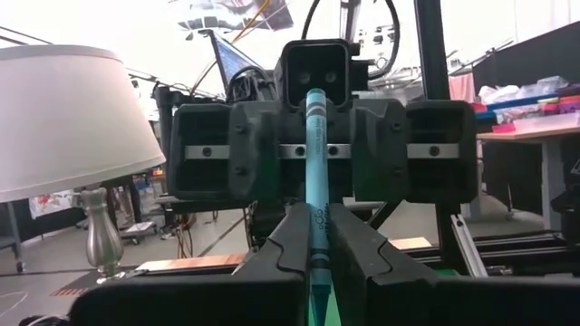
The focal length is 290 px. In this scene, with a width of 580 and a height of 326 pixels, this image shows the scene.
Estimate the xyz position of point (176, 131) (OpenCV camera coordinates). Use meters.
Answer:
(-0.078, -0.023, 0.195)

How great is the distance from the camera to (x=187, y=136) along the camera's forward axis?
0.645 ft

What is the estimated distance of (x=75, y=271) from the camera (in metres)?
3.16

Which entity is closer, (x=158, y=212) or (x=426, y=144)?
(x=426, y=144)

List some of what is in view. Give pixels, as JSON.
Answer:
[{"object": "teal crayon", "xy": [316, 217]}]

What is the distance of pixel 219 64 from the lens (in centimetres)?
91.7

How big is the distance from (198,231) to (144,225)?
1040 millimetres

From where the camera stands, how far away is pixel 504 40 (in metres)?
3.11

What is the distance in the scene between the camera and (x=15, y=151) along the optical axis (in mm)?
402

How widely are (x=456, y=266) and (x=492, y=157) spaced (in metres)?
2.69

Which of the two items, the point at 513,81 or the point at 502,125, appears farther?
the point at 513,81

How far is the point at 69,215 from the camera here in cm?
478.0

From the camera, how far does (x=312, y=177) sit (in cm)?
11.2

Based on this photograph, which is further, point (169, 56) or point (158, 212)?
point (158, 212)

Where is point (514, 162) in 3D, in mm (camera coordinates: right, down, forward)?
(1832, -26, 2400)

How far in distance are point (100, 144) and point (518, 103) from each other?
2365mm

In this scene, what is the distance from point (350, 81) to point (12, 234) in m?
4.89

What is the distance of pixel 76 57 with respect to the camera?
0.43m
